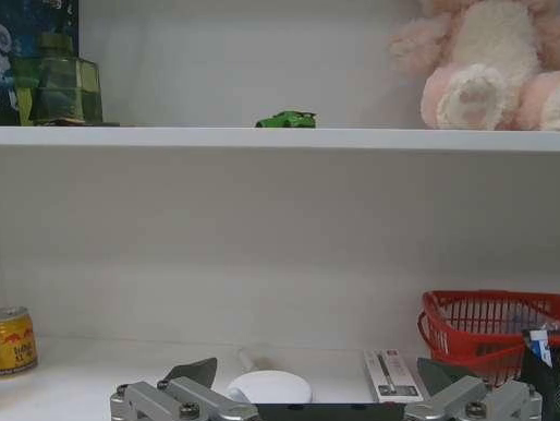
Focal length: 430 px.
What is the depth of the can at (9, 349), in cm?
62.6
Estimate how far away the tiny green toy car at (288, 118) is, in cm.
53.1
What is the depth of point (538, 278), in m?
0.681
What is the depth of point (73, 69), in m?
0.529
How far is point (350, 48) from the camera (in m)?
0.617
